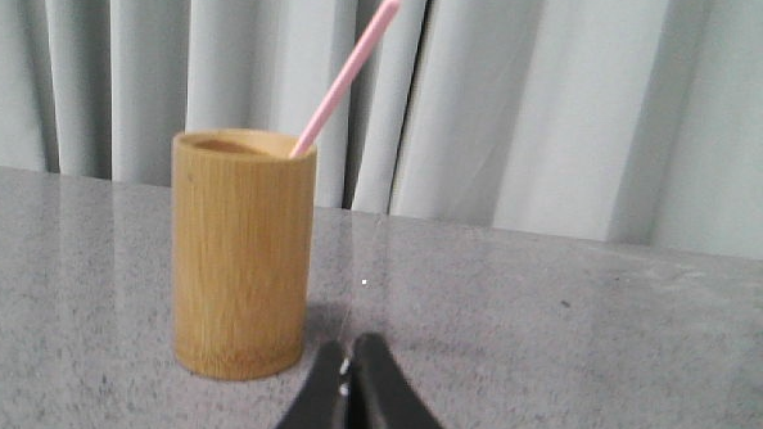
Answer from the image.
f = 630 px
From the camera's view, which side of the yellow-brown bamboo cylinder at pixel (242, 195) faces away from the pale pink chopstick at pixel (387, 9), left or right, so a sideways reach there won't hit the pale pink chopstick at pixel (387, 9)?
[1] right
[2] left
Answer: 2
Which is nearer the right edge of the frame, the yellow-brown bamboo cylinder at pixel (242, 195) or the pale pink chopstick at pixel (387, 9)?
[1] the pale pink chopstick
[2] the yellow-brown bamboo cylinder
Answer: 1
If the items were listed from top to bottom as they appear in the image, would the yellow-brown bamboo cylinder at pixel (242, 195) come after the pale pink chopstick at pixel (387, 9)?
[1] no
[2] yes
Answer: 2
